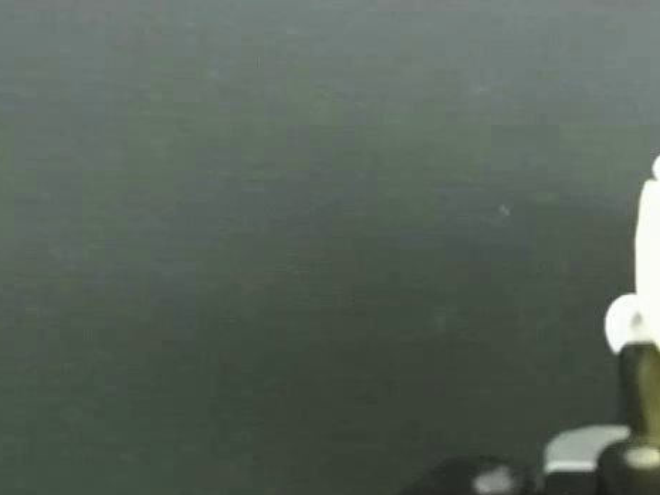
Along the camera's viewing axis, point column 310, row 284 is 0.24m out.
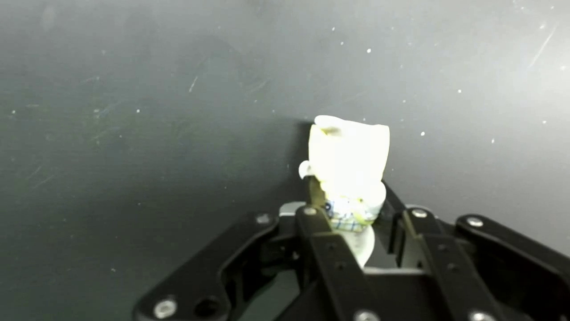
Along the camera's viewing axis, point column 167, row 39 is 0.15m out.
